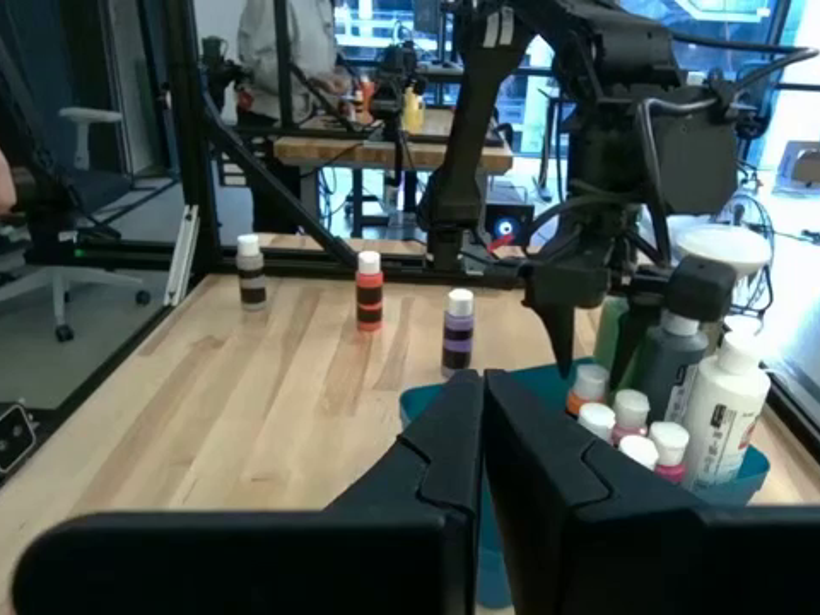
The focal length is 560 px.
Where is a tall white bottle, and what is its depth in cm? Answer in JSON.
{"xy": [728, 392], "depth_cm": 39.1}
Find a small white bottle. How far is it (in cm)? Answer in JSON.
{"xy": [597, 415], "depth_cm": 41.2}
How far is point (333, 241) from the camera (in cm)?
82.4
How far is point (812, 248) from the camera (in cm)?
344.4
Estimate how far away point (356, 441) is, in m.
0.52
